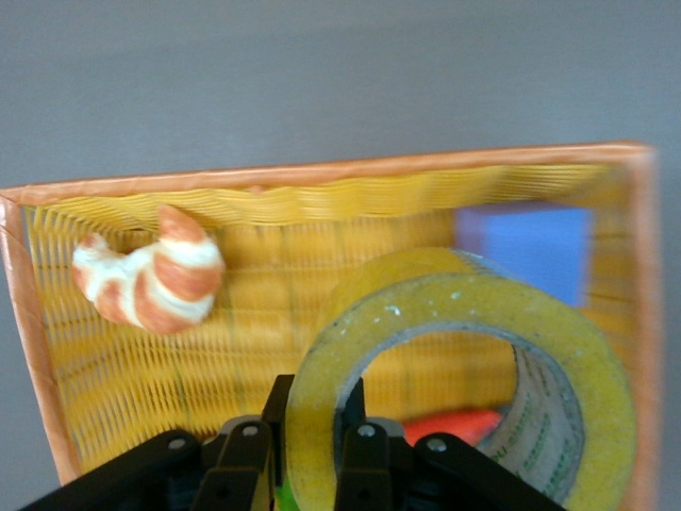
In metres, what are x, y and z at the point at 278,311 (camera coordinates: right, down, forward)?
(-0.051, 0.040, 0.320)

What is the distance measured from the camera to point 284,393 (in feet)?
0.477

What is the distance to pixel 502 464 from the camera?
6.47 inches

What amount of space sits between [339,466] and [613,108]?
1.022 feet

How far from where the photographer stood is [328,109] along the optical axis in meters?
0.299

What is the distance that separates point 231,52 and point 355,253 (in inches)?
6.70

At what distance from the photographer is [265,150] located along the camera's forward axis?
0.305m

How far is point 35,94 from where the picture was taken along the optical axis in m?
0.299

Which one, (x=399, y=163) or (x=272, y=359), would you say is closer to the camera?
(x=399, y=163)

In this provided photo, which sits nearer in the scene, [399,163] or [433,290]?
[433,290]

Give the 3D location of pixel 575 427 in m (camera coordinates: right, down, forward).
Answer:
(0.076, 0.055, 0.134)

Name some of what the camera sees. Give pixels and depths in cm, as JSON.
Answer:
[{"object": "croissant-like pastry", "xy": [150, 272], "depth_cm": 26.9}]

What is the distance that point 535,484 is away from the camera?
146 millimetres

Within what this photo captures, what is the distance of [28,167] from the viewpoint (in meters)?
0.309

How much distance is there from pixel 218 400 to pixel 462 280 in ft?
0.907

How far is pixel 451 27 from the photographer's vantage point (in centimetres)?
28.8

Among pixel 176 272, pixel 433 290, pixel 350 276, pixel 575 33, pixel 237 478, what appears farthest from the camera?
pixel 575 33

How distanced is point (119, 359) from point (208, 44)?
0.806 feet
